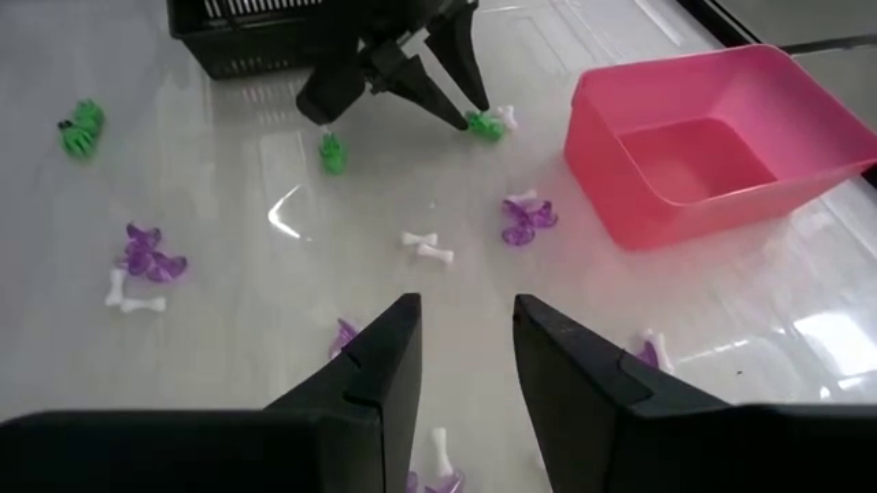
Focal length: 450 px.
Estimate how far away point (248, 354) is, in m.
0.263
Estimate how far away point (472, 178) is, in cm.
34.5
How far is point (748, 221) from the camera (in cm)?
32.7
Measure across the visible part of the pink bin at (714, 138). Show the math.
Actual span ≈ 19.2 cm
Edges: (573, 171), (840, 104)
Apparent span = √((840 - 573)² + (171 - 104)²) = 275 px
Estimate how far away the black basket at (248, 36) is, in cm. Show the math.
Actual span ≈ 11.7 cm
Edges: (177, 39), (330, 39)
Apparent span = 330 - 177 = 153 px
Distance from the camera = focal length × actual span / apparent span = 450 × 11.7 / 153 = 34.4 cm
